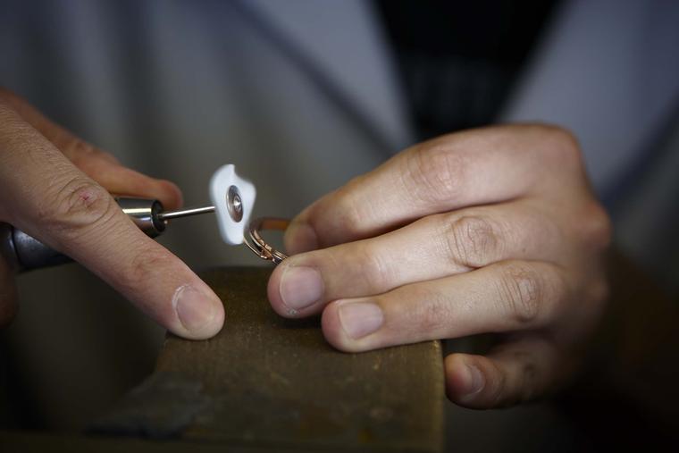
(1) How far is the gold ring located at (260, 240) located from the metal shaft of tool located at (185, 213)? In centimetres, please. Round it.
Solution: 2 centimetres
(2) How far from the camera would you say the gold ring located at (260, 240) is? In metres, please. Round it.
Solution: 0.25 metres
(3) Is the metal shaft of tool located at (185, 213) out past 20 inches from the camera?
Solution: nope
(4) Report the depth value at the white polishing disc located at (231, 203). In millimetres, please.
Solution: 234 millimetres
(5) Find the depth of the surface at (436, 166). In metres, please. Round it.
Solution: 0.26 metres
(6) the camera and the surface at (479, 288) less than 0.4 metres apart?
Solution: yep
